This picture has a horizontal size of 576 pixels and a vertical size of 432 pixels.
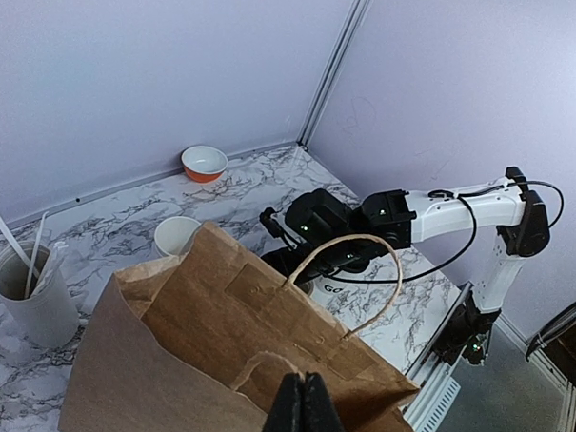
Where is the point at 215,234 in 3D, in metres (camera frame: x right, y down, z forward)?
(-0.062, 0.016, 0.269)

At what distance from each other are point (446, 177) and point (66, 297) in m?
0.900

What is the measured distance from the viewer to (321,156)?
1.111 metres

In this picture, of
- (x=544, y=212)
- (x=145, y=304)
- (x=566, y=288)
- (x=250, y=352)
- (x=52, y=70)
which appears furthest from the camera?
(x=566, y=288)

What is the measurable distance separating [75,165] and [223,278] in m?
0.536

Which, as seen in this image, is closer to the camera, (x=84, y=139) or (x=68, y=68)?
(x=68, y=68)

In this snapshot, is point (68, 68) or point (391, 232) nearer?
point (391, 232)

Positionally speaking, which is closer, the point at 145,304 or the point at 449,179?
the point at 145,304

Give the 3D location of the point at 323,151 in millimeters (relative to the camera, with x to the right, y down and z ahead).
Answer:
(121, -222, 1095)

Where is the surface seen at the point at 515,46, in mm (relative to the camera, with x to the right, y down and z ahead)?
(535, -406, 556)

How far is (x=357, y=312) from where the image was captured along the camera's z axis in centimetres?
65.0

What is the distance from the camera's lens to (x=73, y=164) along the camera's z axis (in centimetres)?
58.8

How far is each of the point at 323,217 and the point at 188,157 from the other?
487mm

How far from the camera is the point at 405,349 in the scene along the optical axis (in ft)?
2.003

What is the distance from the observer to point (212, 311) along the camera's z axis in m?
0.296

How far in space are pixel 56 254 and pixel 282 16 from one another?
70.7 cm

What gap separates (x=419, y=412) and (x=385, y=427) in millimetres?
364

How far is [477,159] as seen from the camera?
28.55 inches

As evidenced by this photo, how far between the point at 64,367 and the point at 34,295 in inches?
6.35

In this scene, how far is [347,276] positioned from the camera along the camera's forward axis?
2.297ft

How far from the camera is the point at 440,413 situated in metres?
0.516

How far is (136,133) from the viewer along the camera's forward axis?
0.662 metres

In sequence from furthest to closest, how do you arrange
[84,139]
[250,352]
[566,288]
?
1. [566,288]
2. [84,139]
3. [250,352]
